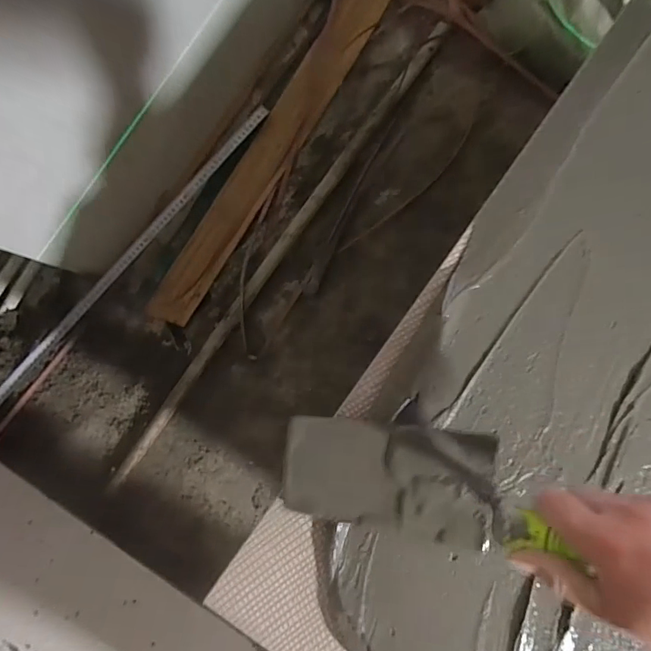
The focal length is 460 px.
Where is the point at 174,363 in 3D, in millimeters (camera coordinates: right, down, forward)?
(-273, 69, 832)

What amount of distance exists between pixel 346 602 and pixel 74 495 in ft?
2.122

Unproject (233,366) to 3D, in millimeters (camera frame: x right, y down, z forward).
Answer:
(-162, 72, 811)

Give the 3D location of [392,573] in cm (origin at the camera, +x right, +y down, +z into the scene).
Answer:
(6.0, 22.4, 41.5)

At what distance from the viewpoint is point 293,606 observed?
421 mm

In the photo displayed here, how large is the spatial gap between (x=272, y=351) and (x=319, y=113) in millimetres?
436

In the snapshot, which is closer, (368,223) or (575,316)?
(575,316)

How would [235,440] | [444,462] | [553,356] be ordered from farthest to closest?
1. [235,440]
2. [553,356]
3. [444,462]

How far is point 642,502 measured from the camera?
0.921ft

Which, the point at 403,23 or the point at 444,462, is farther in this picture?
the point at 403,23

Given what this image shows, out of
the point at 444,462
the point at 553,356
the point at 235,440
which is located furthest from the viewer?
the point at 235,440

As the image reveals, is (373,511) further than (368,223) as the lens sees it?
No

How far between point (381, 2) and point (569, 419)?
2.581ft

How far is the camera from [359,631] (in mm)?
404

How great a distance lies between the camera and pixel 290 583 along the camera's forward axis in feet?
1.386

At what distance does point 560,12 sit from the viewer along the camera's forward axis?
664mm

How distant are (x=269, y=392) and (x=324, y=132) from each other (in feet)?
1.572

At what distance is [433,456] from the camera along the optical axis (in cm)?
38.9

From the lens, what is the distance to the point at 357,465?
402mm

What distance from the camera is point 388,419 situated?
16.48 inches

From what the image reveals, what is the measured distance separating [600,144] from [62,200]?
66.3 centimetres

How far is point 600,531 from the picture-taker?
28.0 centimetres

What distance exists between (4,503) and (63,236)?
447 mm
